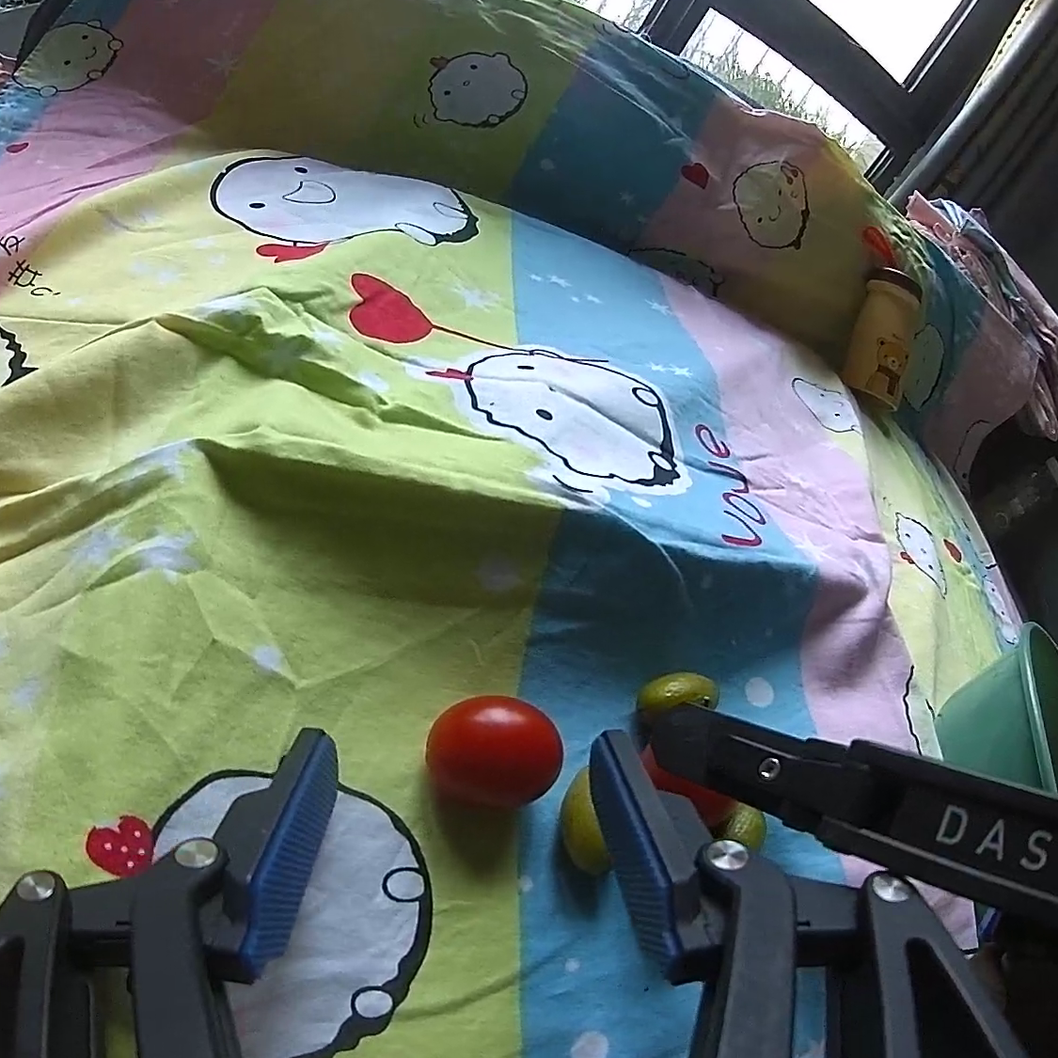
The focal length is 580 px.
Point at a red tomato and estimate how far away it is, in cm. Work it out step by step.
Location: (489, 752)
Edges: (427, 741), (562, 760)
Apparent size = sqrt((562 - 427)^2 + (760 - 741)^2) = 136 px
True size: about 3.2 cm
Depth = focal length * true size / apparent size = 580 * 3.2 / 136 = 13.6 cm
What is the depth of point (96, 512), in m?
0.122
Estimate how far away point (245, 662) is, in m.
0.122
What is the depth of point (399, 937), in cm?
11.7
